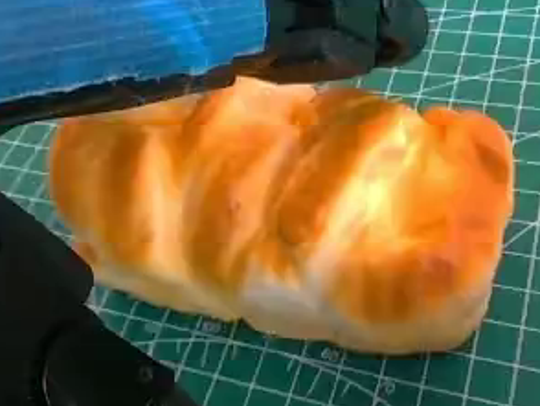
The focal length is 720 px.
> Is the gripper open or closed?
The gripper is open.
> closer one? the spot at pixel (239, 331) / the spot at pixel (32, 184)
The spot at pixel (239, 331).
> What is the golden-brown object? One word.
Bread
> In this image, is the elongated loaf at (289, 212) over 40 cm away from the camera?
no
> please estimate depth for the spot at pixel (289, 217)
15.6 cm, roughly.
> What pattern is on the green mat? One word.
Grid
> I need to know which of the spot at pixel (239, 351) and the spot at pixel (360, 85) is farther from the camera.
Probably the spot at pixel (360, 85).
